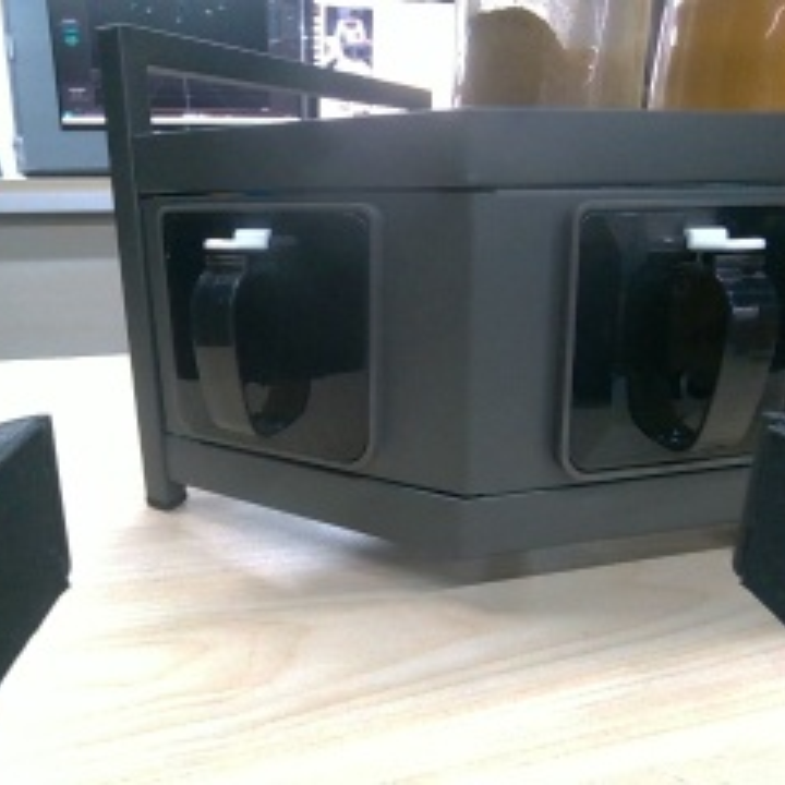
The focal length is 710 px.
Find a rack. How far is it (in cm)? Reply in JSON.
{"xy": [456, 328], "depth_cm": 16.8}
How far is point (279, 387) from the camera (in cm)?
18.9
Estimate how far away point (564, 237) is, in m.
0.17
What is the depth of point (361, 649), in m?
0.17
